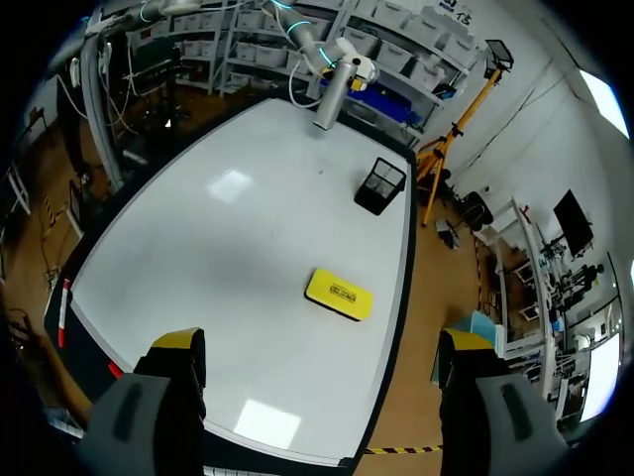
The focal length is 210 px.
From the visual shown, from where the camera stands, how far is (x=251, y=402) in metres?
0.218

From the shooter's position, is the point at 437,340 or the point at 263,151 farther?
the point at 437,340

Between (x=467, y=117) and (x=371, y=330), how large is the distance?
202.5cm

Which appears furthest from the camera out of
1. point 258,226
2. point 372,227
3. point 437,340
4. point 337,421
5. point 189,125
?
point 189,125

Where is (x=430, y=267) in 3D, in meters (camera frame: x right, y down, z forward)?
(0.907, 0.205, 1.581)

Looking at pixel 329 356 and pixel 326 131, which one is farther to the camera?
pixel 326 131

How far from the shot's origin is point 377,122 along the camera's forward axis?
1.971 m

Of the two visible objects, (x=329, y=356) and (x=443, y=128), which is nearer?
(x=329, y=356)

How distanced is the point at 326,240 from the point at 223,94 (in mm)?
2693

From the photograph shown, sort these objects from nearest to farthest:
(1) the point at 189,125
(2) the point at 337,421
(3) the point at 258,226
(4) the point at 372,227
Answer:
(2) the point at 337,421 → (3) the point at 258,226 → (4) the point at 372,227 → (1) the point at 189,125

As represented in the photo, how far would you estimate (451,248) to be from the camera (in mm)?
1806

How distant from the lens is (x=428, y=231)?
1801 mm

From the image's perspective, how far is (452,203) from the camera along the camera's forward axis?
227.4 cm

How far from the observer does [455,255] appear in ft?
5.839

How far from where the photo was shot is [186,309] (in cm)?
25.3

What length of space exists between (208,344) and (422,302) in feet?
4.882

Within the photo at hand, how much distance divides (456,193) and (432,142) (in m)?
0.871

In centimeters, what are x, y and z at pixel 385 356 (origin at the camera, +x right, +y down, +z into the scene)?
(11.1, 19.9, 31.5)

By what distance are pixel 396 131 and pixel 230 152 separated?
2122 millimetres

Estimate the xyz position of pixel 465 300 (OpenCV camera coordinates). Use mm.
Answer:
(1307, 532, 1536)

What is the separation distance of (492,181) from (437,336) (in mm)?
2173

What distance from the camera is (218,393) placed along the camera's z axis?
0.209 metres

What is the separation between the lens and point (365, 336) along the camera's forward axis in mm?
324
